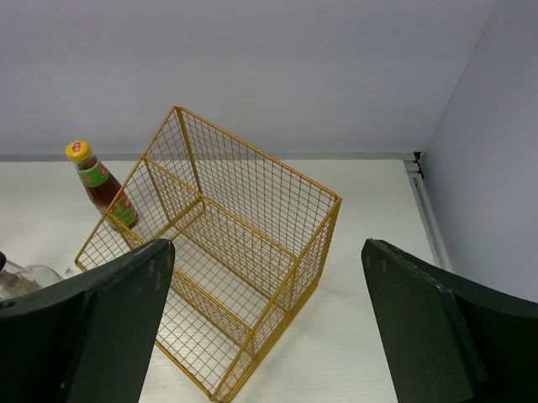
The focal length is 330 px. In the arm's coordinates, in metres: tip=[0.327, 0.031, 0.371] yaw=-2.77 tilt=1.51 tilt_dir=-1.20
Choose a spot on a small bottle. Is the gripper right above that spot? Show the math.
Small bottle: pixel (102, 186)
Where the gripper would land: (275, 384)
Gap right in the picture ≈ -0.262 m
Gap up in the picture ≈ 0.251 m
Picture right, in the arm's axes = (cos(yaw), sin(yaw)) = (cos(-2.77), sin(-2.77)) = (-0.932, -0.363)
Picture up, in the arm's axes = (-sin(yaw), cos(yaw)) = (0.363, -0.932)
Move = gap right * picture right + gap up * picture up = -0.262 * (-0.932, -0.363) + 0.251 * (0.363, -0.932) = (0.335, -0.139) m
New position = tip + move = (0.327, 0.031) + (0.335, -0.139) = (0.662, -0.108) m
Distance to move = sqrt(0.335^2 + (-0.139)^2) = 0.363 m
Lined up (within 0.02 m)? 0.363 >= 0.02, so no
